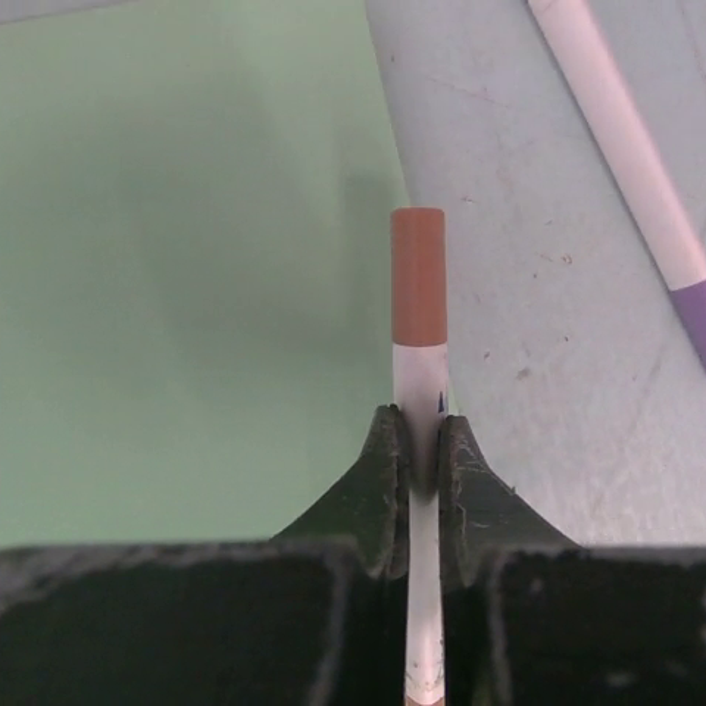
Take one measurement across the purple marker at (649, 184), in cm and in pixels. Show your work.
True span ≈ 1.3 cm
Opposite edges: (623, 197), (668, 175)
Span in the image = sqrt((668 - 623)^2 + (197 - 175)^2) = 50 px
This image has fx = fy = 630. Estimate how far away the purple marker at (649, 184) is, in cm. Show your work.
Depth = focal length * true span / span in the image = 630 * 1.3 / 50 = 16.4 cm
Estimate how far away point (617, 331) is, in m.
0.174
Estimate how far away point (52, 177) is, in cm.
15.5
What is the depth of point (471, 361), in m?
0.170
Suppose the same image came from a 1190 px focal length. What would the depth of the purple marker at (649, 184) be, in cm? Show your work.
Depth = focal length * true span / span in the image = 1190 * 1.3 / 50 = 30.9 cm
